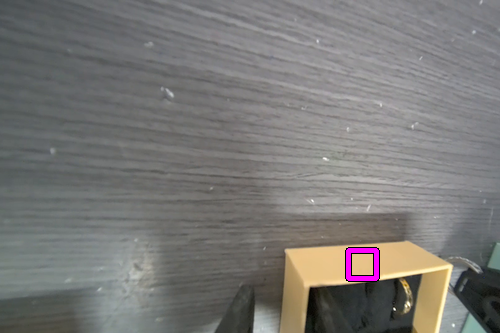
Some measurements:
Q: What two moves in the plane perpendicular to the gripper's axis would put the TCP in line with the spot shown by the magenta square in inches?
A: 1.4 right; 0.7 up
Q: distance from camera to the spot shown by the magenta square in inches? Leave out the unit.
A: 3.5
